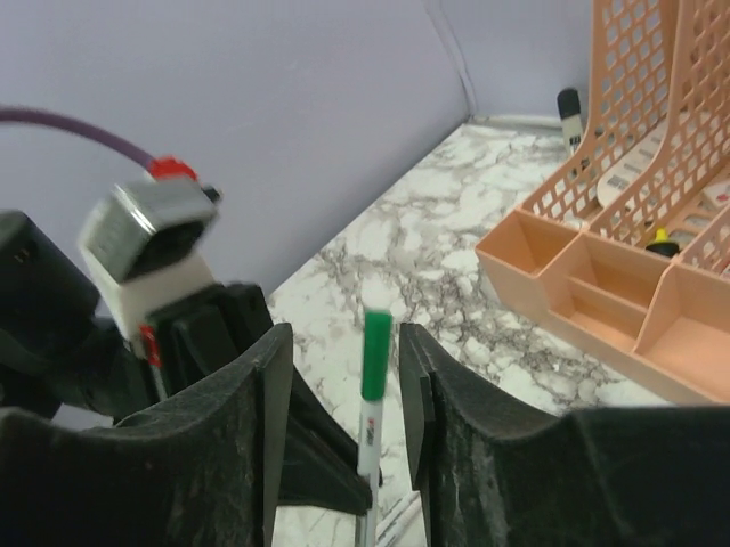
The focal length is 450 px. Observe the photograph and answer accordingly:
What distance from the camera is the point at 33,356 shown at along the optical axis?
22.5 cm

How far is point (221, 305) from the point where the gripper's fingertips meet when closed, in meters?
0.097

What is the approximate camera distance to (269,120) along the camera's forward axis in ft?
2.257

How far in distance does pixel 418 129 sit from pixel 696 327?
584 millimetres

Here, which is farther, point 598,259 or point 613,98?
point 613,98

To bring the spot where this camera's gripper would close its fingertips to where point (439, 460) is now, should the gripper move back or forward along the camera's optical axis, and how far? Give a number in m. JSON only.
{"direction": "back", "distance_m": 0.070}

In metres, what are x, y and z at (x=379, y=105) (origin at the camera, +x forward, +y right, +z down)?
(0.765, 0.021, -0.291)

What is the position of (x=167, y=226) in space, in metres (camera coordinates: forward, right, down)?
(0.178, -0.080, -0.020)

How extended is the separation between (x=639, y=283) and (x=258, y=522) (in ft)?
1.231

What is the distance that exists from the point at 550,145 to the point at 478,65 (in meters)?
0.212

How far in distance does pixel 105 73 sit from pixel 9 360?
47.9 cm

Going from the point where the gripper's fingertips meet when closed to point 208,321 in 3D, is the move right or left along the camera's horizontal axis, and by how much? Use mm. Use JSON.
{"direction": "left", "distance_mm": 65}

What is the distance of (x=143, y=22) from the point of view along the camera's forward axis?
0.568 m

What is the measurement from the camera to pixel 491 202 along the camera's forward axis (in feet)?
2.066

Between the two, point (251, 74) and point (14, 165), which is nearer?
point (14, 165)

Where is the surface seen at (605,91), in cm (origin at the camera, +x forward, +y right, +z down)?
(45.5, 24.4, -18.8)

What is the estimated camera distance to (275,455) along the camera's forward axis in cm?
11.3

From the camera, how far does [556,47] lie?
603 millimetres

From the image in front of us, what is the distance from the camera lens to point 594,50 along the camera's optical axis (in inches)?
16.74

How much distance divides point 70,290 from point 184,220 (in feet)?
0.310

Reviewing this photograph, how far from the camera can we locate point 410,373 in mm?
114

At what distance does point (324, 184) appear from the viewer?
2.522 ft

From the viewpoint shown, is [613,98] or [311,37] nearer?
[613,98]

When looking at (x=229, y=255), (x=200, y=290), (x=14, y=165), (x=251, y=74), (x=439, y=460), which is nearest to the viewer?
(x=439, y=460)

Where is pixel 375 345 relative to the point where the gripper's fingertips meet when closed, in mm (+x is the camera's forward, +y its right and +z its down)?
(33, 10, 10)

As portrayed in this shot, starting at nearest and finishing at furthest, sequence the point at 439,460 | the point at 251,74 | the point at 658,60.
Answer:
the point at 439,460
the point at 658,60
the point at 251,74

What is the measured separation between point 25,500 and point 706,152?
0.567 m
